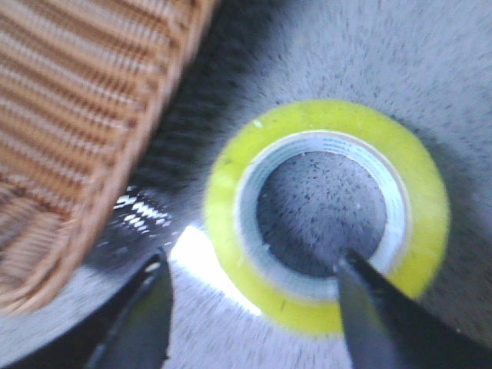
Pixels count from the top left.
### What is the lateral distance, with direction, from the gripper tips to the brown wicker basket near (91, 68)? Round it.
4 in left

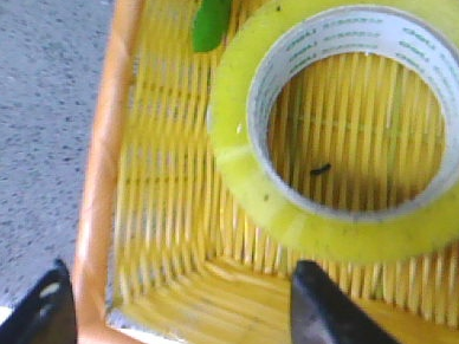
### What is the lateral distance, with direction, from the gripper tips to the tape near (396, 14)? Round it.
3 in right

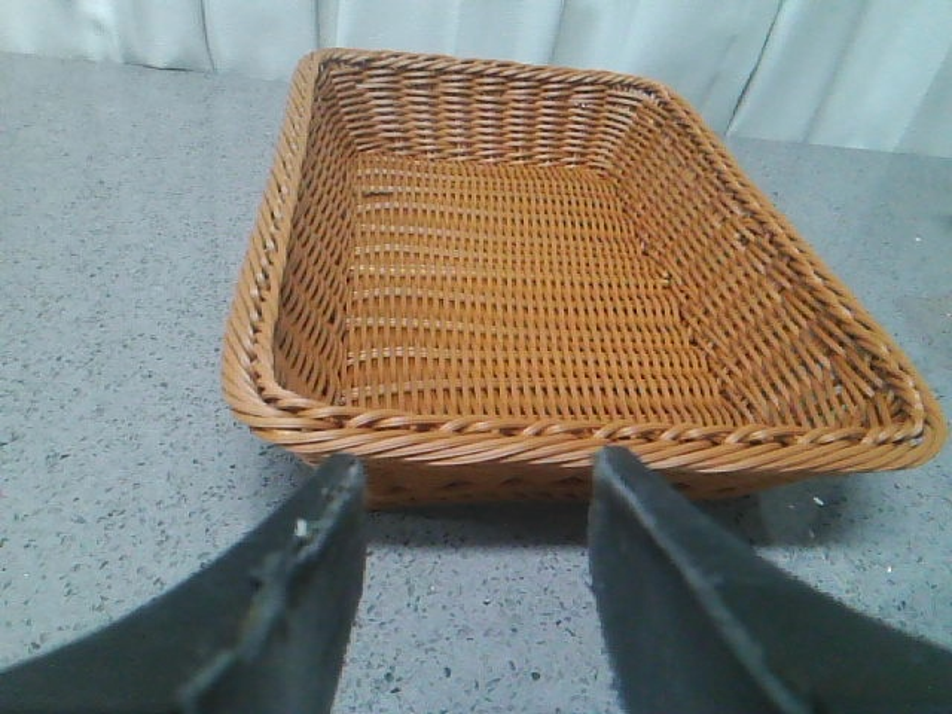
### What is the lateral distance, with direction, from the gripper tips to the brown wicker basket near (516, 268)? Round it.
1 in right

